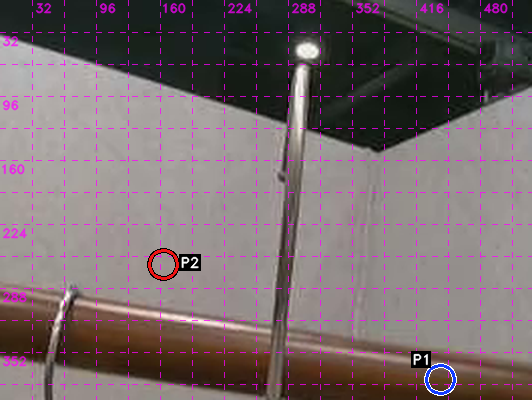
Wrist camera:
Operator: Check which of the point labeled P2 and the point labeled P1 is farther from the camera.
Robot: the point labeled P2
